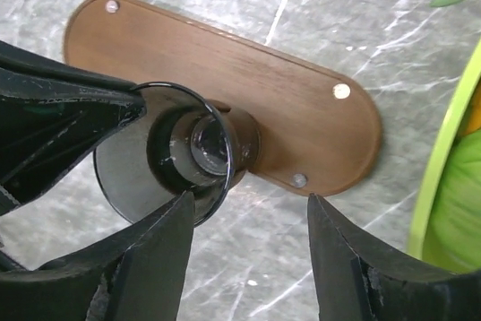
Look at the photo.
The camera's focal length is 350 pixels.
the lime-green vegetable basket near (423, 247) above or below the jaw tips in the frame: below
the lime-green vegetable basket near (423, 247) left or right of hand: right
